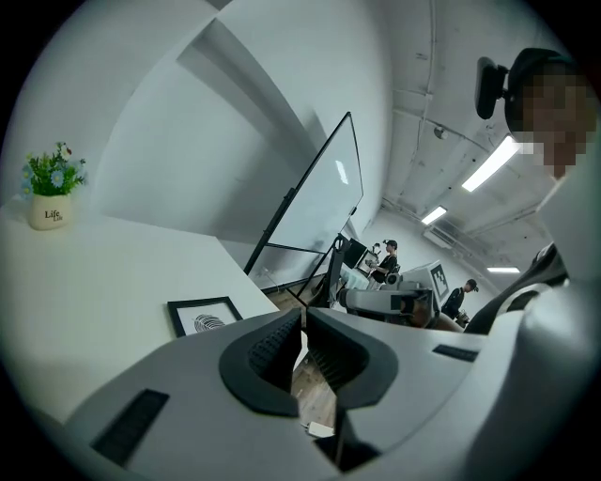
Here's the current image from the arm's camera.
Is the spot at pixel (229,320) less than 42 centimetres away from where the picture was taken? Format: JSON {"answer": true}
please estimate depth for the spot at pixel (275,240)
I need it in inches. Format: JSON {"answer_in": 31.4}
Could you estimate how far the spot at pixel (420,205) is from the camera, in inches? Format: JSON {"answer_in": 137.5}
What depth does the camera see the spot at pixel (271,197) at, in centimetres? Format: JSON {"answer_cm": 100.4}
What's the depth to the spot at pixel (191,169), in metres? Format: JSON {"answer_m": 0.506}
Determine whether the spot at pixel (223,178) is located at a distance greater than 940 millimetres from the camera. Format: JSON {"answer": false}
